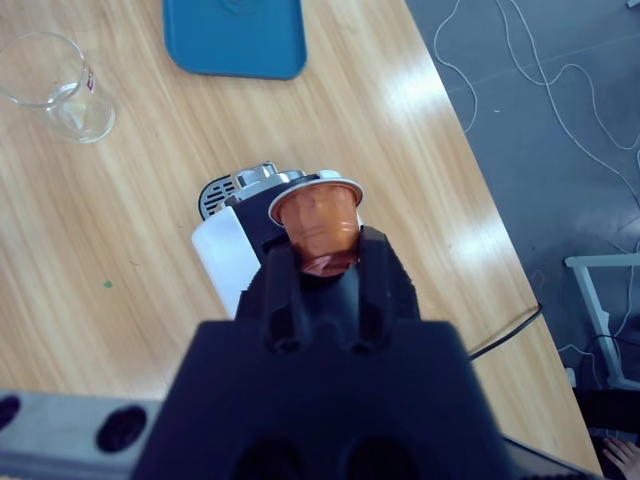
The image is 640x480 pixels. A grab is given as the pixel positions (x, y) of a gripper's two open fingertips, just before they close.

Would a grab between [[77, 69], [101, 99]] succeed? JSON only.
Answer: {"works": true}

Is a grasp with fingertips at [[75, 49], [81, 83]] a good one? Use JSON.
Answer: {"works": false, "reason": "finger_hits_object"}

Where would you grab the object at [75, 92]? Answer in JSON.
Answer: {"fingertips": [[71, 106], [105, 63]]}

